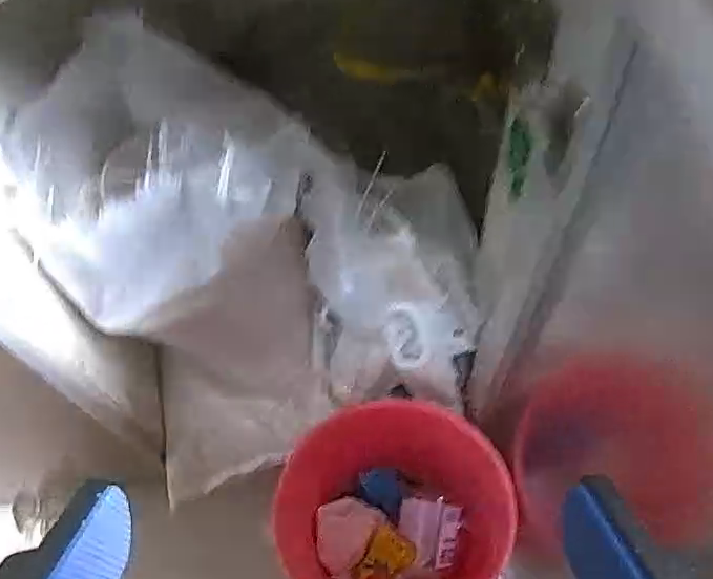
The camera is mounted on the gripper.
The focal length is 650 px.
point (263,228) z-depth (cm): 35.9
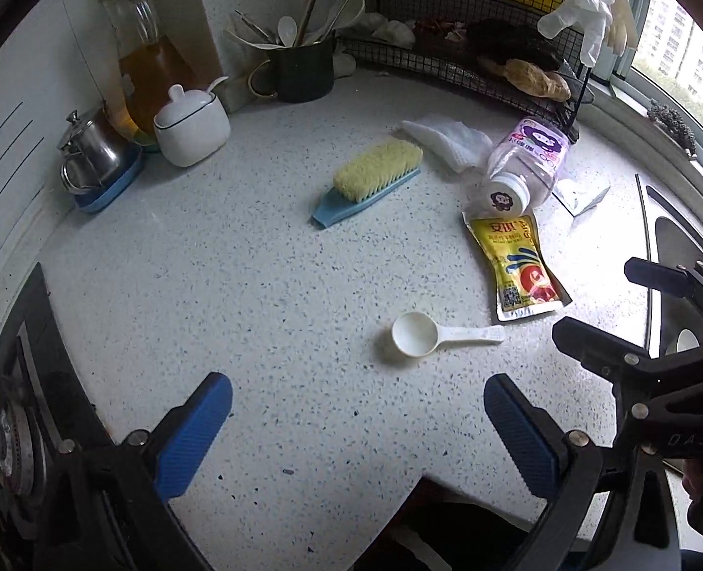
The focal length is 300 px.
point (127,402) z-depth (cm): 17.9
